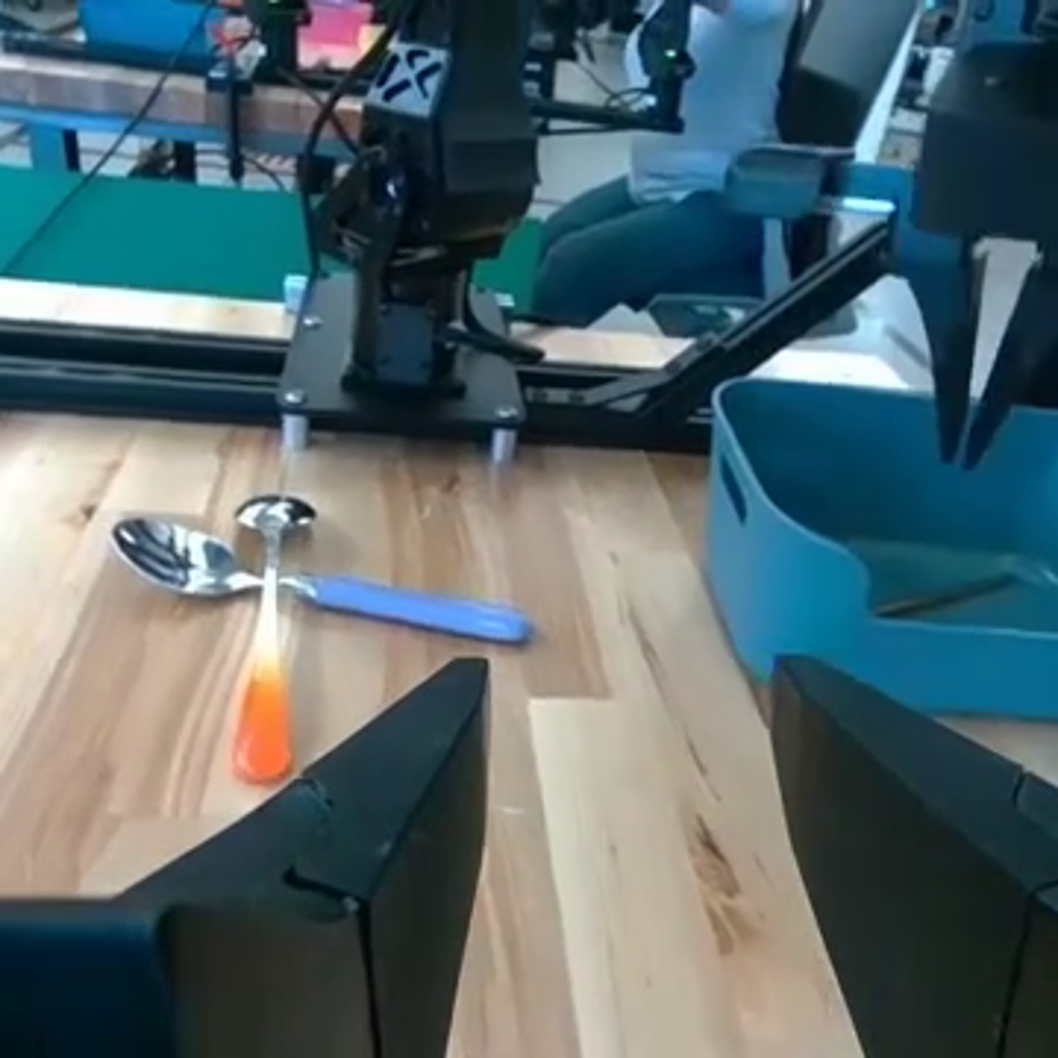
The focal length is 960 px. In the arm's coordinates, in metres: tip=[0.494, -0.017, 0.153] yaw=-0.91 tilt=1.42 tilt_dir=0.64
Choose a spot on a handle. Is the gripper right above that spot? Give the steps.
Handle: at (451, 615)
Going straight down, the gripper lands: below the image
Gap right in the image ≈ -0.032 m
Gap up in the image ≈ 0.228 m
Image right, in the arm's axes = (cos(yaw), sin(yaw)) = (cos(-0.91), sin(-0.91)) = (0.614, -0.790)
Image up, in the arm's axes = (-sin(yaw), cos(yaw)) = (0.790, 0.614)
Move = gap right × image right + gap up × image up = -0.032 × (0.614, -0.790) + 0.228 × (0.790, 0.614) = (0.160, 0.165) m
New position = tip + move = (0.494, -0.017) + (0.160, 0.165) = (0.654, 0.148) m
Distance to move = √(0.160² + 0.165²) = 0.230 m
Lined up (within 0.02 m)? 0.230 ≥ 0.02, so no
